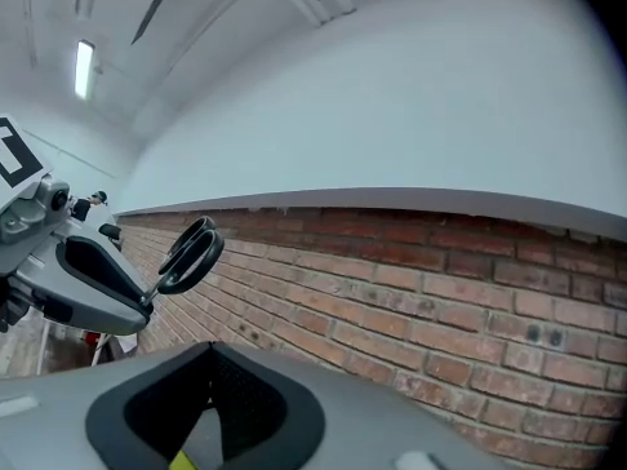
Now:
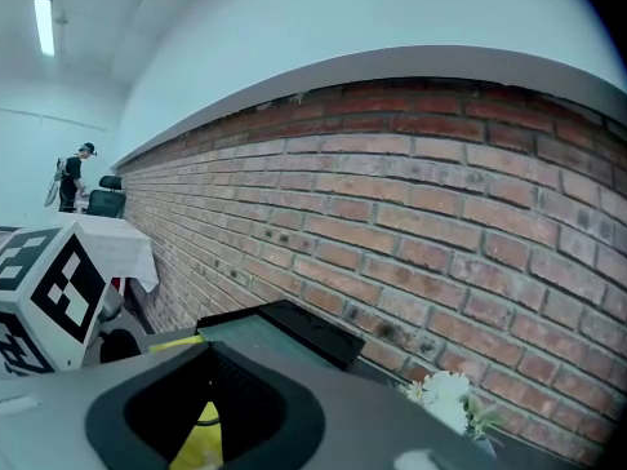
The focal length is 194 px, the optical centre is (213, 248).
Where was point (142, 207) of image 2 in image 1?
[135, 265]
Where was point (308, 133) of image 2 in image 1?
[287, 245]
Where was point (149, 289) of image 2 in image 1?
[126, 349]
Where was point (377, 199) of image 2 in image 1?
[335, 317]
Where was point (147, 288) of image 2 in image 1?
[125, 348]
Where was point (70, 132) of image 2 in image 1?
[83, 171]
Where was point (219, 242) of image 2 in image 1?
[199, 323]
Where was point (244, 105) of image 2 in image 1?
[238, 206]
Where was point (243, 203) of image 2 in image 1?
[224, 293]
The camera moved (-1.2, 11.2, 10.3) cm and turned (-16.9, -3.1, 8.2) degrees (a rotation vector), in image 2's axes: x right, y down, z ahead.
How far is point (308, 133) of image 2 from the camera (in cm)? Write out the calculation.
Match in image 1: (287, 245)
Lens distortion: too large to triangulate
Estimated depth ≈ 51.2 cm
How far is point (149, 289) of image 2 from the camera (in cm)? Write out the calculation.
Match in image 1: (126, 349)
Lens distortion: too large to triangulate
Estimated depth ≈ 127.5 cm
